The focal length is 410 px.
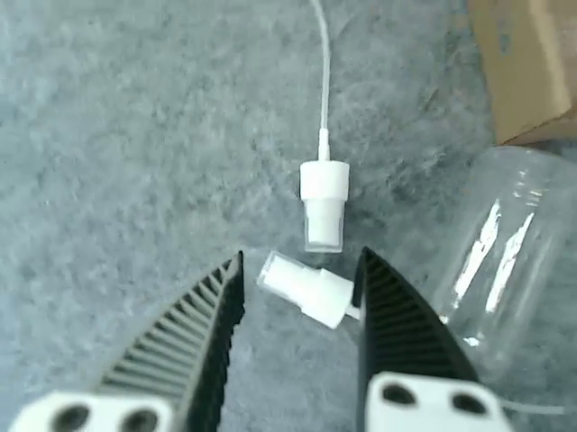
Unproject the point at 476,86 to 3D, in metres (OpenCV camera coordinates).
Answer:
(0.088, -0.062, 0.190)

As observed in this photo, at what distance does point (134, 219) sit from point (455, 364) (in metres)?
0.164

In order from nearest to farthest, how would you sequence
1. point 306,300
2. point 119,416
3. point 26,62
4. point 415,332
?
point 119,416
point 415,332
point 306,300
point 26,62

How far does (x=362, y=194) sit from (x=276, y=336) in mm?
79

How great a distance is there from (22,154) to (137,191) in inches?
2.58

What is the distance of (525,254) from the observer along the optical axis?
0.177m

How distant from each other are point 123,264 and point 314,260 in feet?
0.312

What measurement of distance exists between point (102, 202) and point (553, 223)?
210mm

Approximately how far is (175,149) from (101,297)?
0.082 metres

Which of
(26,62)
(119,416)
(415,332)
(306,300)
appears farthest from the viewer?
(26,62)

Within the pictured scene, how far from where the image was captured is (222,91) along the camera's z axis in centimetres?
20.1

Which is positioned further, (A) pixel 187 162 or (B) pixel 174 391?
(A) pixel 187 162

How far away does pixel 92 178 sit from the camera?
0.207 metres

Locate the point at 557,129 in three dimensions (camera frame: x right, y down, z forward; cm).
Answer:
(10.9, -3.7, 16.5)

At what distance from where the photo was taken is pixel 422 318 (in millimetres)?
102

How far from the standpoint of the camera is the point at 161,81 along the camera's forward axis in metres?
0.205

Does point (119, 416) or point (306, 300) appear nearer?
point (119, 416)

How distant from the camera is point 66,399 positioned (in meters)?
0.074

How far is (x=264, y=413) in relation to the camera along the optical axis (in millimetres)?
195

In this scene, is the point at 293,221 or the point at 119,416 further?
the point at 293,221

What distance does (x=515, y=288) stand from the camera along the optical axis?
0.582ft

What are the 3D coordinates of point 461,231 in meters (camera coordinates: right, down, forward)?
(0.078, 0.005, 0.182)

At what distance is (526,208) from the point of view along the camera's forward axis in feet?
0.577
